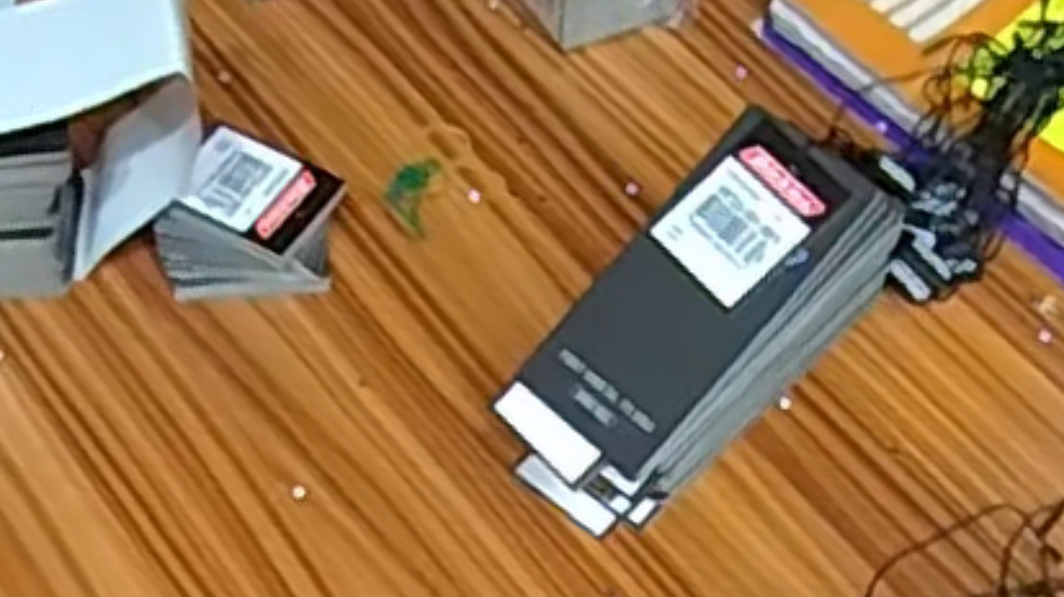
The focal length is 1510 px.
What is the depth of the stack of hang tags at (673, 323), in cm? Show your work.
Endpoints: (853, 162), (552, 504)
Real span: about 13.7 cm
Apparent span = sqrt((853 - 552)^2 + (504 - 162)^2) = 456 px
Distance from the camera = focal length * real span / apparent span = 1510 * 13.7 / 456 = 45.4 cm
